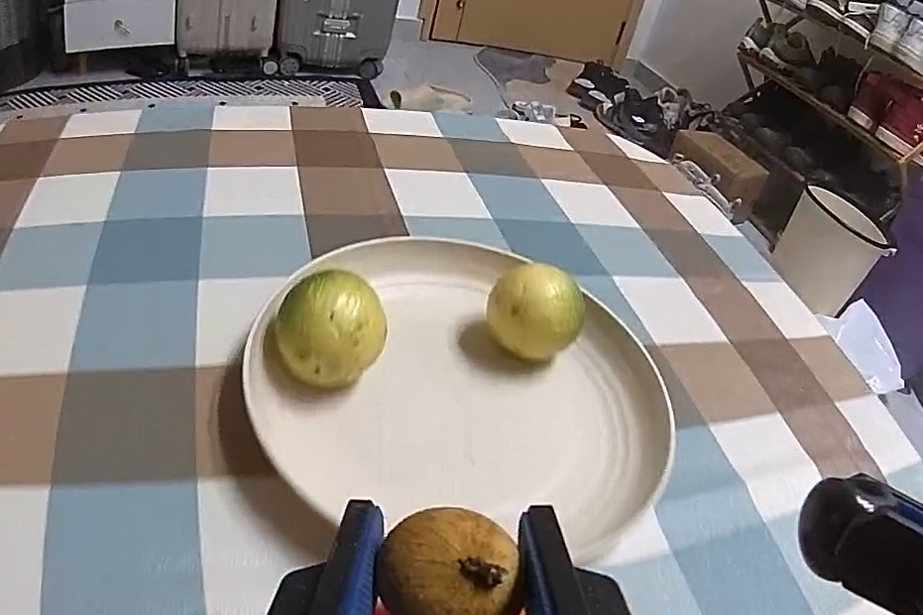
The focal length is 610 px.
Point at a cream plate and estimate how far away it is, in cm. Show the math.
Pixel: (447, 424)
Endpoints: (244, 355), (673, 427)
Size in pixels = sqrt((673 - 244)**2 + (427 - 355)**2) = 435 px
Real size ~ 19.8 cm
Depth = focal length * real size / size in pixels = 610 * 19.8 / 435 = 27.8 cm
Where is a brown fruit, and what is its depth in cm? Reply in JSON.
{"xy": [447, 566], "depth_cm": 10.7}
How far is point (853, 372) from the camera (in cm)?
39.8
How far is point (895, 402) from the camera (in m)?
1.171
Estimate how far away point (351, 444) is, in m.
0.257
